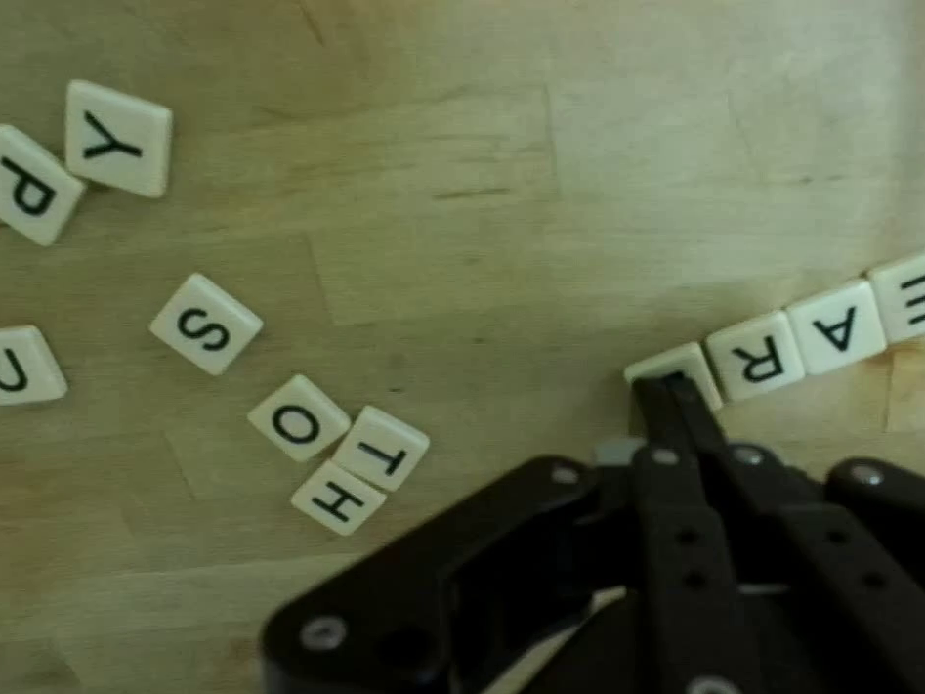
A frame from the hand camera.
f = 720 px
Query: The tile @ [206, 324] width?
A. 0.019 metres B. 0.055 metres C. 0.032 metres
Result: A
